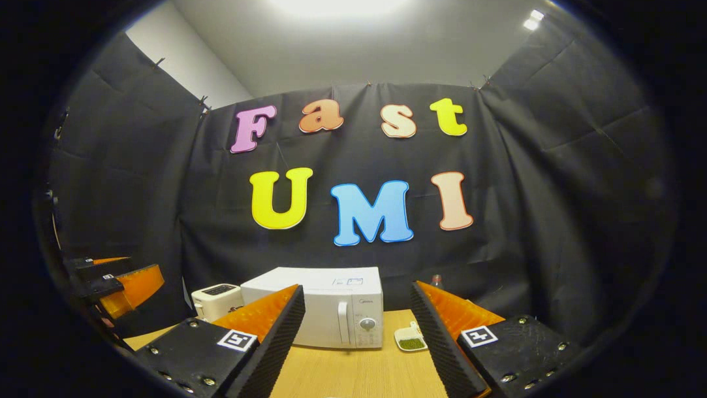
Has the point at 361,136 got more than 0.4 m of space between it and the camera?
Yes
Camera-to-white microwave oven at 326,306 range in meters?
0.487 m
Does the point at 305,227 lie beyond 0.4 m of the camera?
Yes
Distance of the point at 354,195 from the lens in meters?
0.915 m
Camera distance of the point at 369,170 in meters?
0.939 m
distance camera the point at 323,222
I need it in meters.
0.891 m
